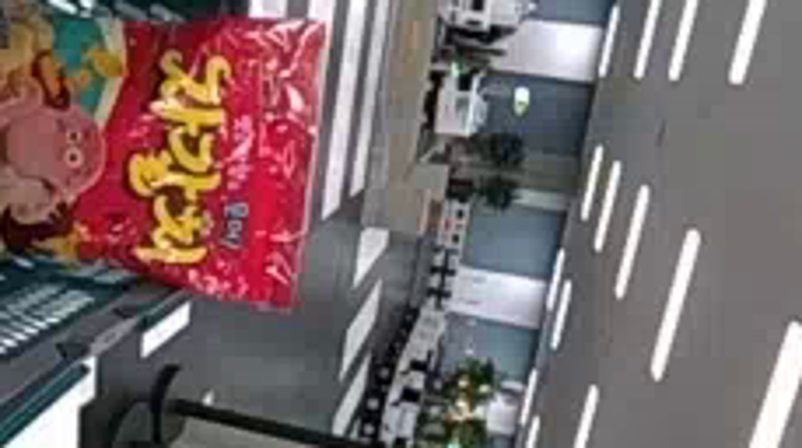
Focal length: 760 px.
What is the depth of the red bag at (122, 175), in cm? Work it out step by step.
Physical size ≈ 14.1 cm
Opposite edges: (113, 261), (139, 24)
Size in pixels = sqrt((139 - 113)^2 + (261 - 24)^2) = 238 px
Depth = focal length * physical size / size in pixels = 760 * 14.1 / 238 = 45.0 cm
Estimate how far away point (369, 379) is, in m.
9.550
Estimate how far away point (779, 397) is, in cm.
381.2
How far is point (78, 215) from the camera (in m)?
0.430
